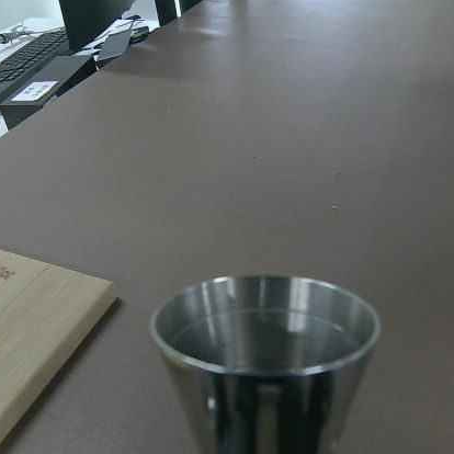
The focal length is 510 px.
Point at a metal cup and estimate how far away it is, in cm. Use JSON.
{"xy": [265, 354], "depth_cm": 12.5}
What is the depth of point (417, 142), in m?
0.550
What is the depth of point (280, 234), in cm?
44.9
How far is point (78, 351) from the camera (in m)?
0.367
